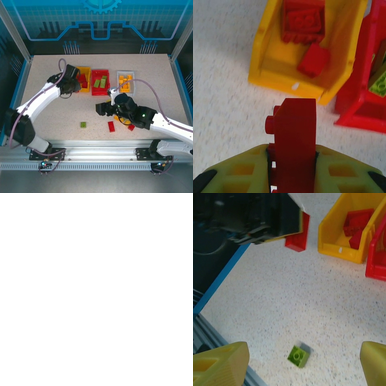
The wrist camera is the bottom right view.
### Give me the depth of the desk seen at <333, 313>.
Its depth is about 33.2 centimetres.

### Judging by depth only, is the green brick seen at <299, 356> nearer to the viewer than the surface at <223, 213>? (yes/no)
No.

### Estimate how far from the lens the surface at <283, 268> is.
Somewhere near 47.8 centimetres.

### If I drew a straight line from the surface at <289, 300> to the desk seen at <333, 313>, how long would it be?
I get 12.4 centimetres.

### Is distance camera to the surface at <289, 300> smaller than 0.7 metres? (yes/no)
Yes.

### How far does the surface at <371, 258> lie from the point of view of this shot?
I'd say 28.3 centimetres.

